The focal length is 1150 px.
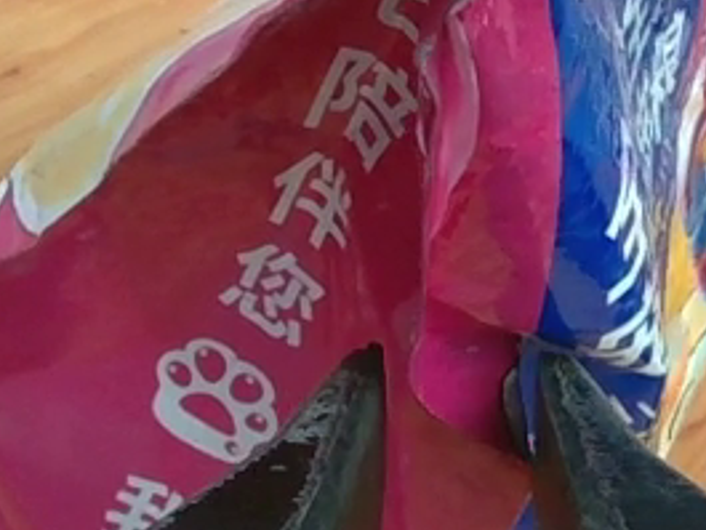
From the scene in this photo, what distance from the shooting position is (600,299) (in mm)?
128

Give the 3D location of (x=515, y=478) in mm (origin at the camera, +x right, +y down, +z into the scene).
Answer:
(19, 25, 136)

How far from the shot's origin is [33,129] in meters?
0.402

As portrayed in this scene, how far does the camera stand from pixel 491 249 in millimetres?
119

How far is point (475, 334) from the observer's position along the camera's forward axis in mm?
130

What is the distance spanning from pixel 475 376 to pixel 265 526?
1.87 inches

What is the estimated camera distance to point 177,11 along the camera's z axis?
44.6cm

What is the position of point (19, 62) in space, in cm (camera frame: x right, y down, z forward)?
(-11.5, -7.1, 41.4)

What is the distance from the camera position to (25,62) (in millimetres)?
416

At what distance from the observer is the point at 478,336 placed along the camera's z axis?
0.130m

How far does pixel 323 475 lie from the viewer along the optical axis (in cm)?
10.1

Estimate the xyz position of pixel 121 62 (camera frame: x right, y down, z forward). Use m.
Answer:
(-0.083, -0.074, 0.427)

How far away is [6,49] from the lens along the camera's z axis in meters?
0.416
